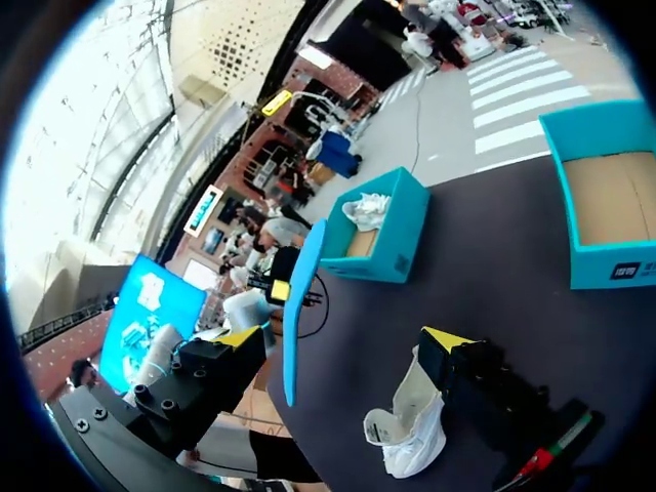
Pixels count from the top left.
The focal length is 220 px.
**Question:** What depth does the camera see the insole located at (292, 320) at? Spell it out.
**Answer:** twenty-four centimetres

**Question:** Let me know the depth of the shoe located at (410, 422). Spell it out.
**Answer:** twenty-five centimetres

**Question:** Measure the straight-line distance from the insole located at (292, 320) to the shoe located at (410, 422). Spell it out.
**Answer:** twenty-six centimetres

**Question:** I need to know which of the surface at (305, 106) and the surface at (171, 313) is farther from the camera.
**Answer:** the surface at (305, 106)

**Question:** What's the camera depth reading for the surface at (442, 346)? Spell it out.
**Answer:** eight centimetres

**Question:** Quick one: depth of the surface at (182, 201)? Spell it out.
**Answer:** five hundred thirty-four centimetres

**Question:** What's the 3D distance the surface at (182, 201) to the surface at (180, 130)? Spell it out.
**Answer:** two hundred twenty-seven centimetres

